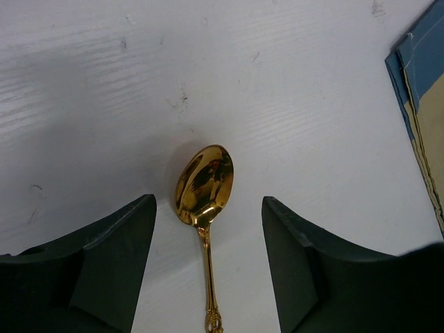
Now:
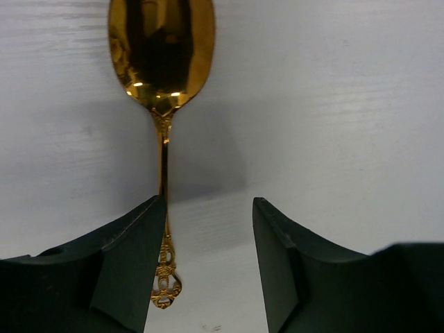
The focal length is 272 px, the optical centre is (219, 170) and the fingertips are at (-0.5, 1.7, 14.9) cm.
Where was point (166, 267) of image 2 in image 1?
[216, 332]
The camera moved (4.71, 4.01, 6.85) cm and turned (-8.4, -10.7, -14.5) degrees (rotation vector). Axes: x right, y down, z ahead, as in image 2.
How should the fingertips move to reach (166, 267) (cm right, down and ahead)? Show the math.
Match in image 1: (216, 332)
Lens distortion: small
Corrected for the turn = (216, 332) rotated by (8.4, 10.7, 14.5) degrees = (232, 283)
Disparity in x = 232 - 166 = 66 px
Pixels from centre = 232 - 219 = 13 px
Depth = (focal length * move right - pixels from centre * move ahead) / disparity = (272 * 4.71 - 13 * 6.85) / 66 = (1281.12 - 89.05) / 66 = 1192.07 / 66 = 18.1 cm
Right of the camera = (x - centre x) * depth / focal length = (166 - 219) * 18.1 / 272 = -3.5 cm
Down from the camera = (y - centre y) * depth / focal length = (267 - 170) * 18.1 / 272 = 6.5 cm
Offset = (right, down, depth) - fingertips = (-3.5, 6.5, 18.1) - (-0.5, 1.7, 14.9) = (-3.0, 4.8, 3.2) cm
Would closing now pinch that exact spot? no
